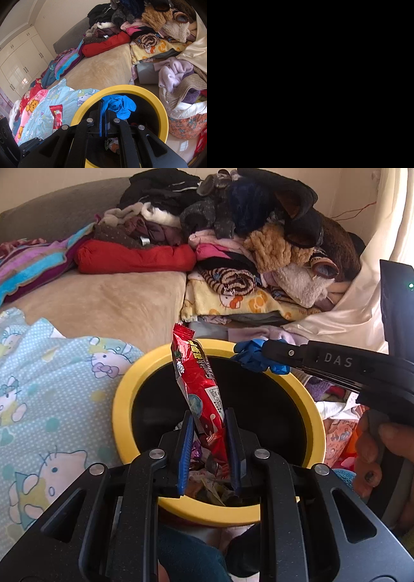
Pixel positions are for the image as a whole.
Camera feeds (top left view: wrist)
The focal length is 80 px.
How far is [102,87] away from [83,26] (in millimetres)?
1421

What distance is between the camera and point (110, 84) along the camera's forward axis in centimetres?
42.9

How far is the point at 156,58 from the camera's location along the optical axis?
1.861ft

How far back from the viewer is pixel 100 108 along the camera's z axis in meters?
0.103

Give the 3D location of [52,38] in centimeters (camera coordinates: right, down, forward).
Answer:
(-164.4, -152.0, 188.7)

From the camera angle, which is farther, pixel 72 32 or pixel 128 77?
pixel 72 32

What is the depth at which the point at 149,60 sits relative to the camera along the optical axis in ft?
1.970

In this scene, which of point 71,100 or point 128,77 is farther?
point 128,77

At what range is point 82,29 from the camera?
48.33 inches

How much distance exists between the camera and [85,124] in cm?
7.1

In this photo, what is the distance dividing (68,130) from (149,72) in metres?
0.715

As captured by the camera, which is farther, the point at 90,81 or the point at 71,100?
the point at 90,81

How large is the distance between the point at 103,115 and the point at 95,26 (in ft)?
3.024

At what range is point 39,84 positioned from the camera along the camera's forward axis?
0.748 m

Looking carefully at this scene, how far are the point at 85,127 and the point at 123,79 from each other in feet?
1.667

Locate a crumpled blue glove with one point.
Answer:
(119, 106)

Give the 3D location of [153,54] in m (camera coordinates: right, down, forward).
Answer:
(0.422, -0.253, 0.527)

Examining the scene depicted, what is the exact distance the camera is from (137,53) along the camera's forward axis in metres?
0.602
